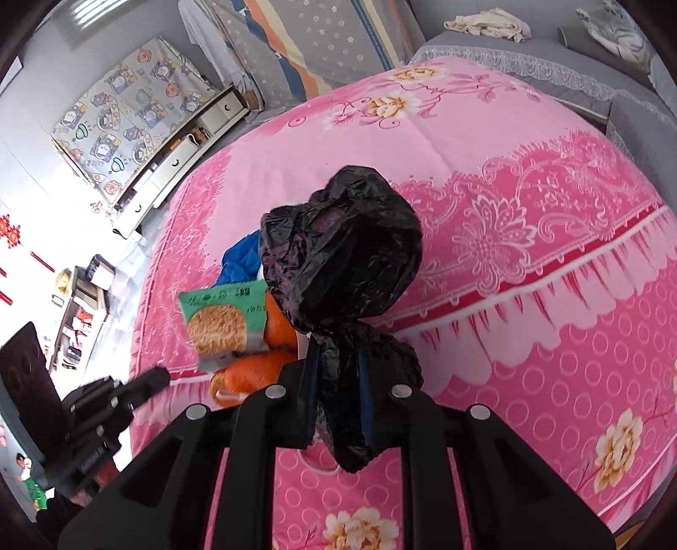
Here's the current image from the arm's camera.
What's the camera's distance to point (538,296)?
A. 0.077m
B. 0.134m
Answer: B. 0.134m
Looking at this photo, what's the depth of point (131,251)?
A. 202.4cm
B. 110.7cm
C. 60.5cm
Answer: A. 202.4cm
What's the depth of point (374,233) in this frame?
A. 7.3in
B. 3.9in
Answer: B. 3.9in
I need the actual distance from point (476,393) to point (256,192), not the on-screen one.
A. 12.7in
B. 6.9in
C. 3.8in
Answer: A. 12.7in
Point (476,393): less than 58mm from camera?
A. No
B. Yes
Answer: A. No
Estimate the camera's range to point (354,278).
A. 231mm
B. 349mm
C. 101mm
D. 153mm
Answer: C. 101mm
